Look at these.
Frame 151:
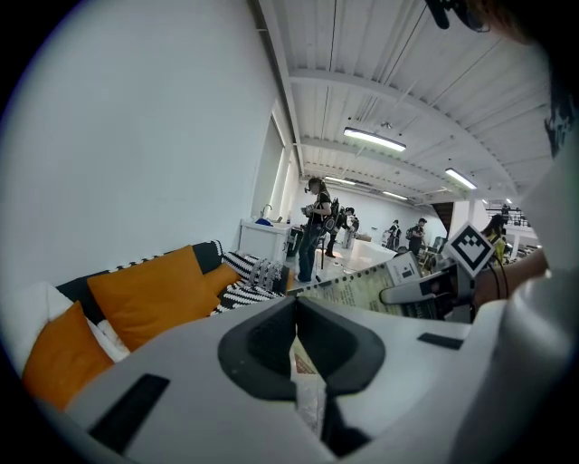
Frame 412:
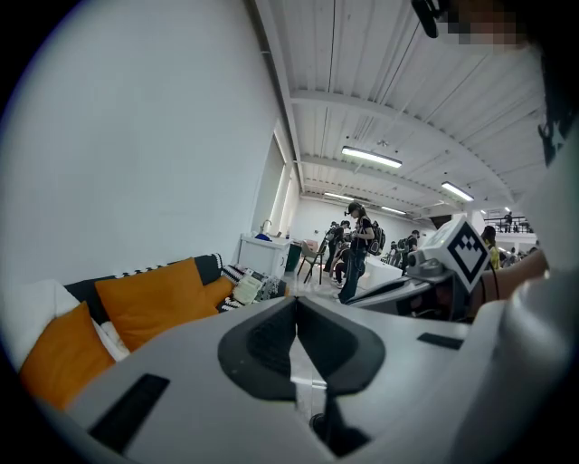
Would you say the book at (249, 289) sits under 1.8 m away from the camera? yes
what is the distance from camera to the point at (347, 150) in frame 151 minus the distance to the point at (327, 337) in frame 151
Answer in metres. 2.87
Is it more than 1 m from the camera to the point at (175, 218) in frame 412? no
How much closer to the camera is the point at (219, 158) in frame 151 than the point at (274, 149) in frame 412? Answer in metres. 1.48
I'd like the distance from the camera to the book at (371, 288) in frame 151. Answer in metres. 0.21
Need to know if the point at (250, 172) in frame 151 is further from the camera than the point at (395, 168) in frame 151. no
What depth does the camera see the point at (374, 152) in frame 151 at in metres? 2.83
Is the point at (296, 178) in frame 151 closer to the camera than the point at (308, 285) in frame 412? no
